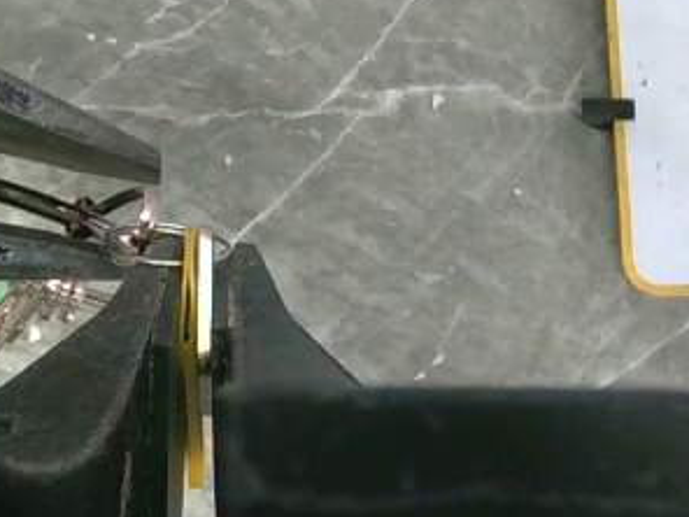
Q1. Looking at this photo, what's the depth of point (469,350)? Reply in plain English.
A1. The photo places point (469,350) at a depth of 54 centimetres.

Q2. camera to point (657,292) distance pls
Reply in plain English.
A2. Along the camera's viewing axis, point (657,292) is 58 centimetres out.

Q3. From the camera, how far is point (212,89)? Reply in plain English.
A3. The camera sees point (212,89) at a depth of 47 centimetres.

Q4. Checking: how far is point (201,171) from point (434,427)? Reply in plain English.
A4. Between point (201,171) and point (434,427), the distance is 43 centimetres.

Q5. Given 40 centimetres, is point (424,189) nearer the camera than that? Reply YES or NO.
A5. NO

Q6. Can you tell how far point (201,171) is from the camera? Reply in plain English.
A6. In this image, the depth of point (201,171) is roughly 46 centimetres.

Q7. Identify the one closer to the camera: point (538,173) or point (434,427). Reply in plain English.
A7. Of the two, point (538,173) and point (434,427), the one nearest the camera is point (434,427).

